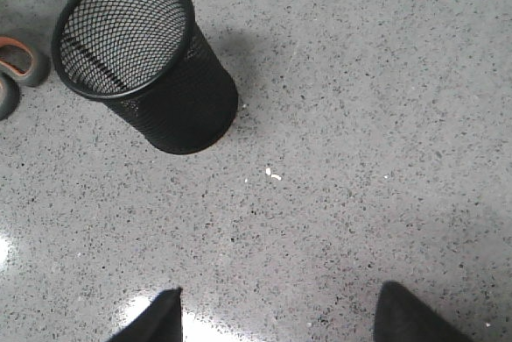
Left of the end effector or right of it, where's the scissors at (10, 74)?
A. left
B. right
A
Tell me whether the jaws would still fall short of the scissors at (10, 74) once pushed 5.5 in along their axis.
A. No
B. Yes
B
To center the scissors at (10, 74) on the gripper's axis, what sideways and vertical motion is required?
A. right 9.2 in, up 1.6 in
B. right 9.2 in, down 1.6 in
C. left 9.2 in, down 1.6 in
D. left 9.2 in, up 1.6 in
D
